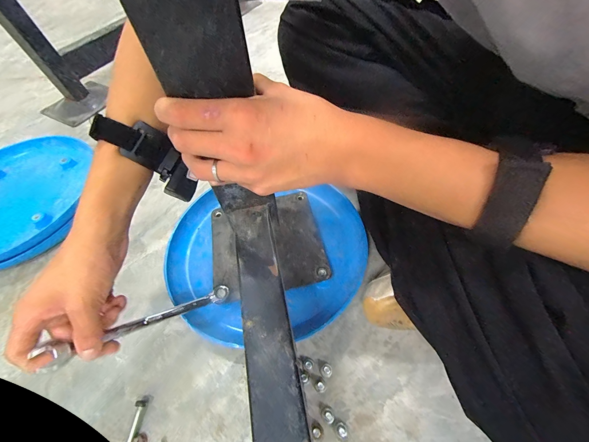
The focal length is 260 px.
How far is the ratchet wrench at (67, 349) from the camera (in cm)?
28.2
